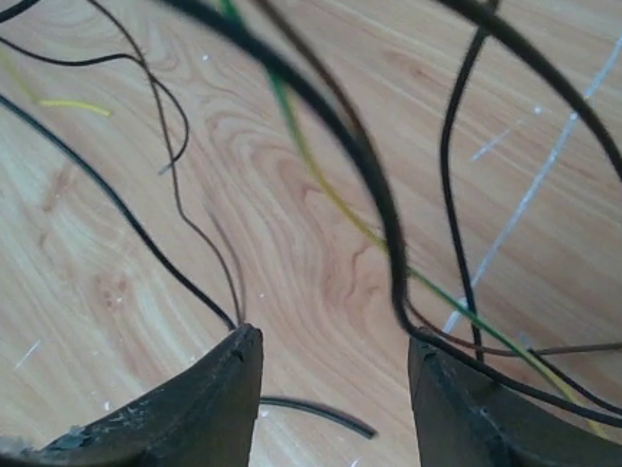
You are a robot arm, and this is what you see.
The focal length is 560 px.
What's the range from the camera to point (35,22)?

411 mm from the camera.

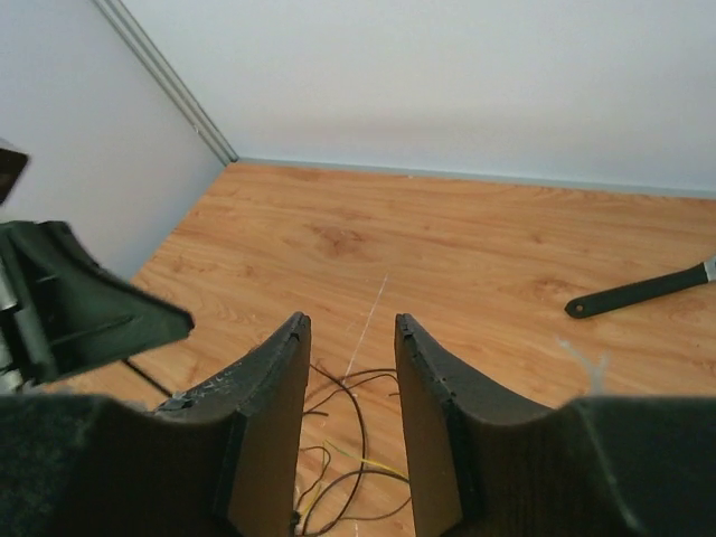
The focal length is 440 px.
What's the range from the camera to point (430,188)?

665 mm from the camera.

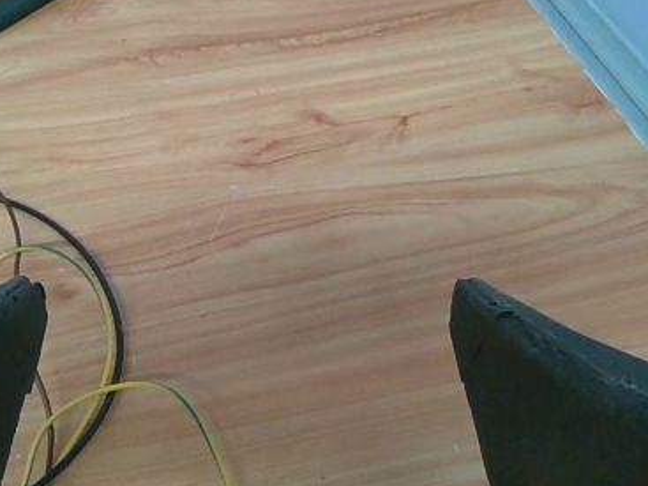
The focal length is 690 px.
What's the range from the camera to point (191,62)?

342 mm from the camera.

